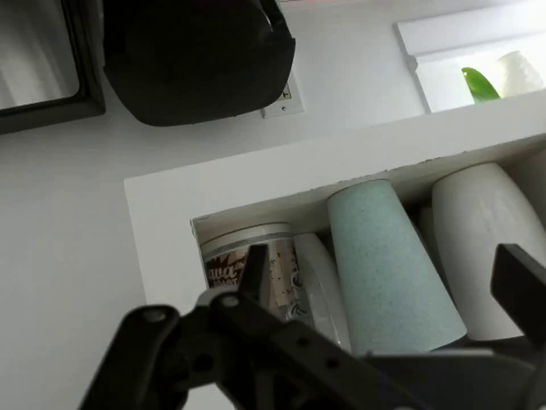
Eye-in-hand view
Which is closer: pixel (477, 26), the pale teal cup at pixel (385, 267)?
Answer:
The pale teal cup at pixel (385, 267) is closest.
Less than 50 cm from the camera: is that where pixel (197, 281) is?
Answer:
yes
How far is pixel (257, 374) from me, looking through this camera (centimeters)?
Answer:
I'd say 9.7 cm.
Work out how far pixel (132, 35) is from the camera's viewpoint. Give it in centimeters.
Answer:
The camera is 41.6 cm from pixel (132, 35).
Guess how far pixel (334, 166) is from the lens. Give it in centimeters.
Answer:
That's 30.3 cm.
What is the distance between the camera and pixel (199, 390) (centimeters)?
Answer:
Depth: 25.9 cm.
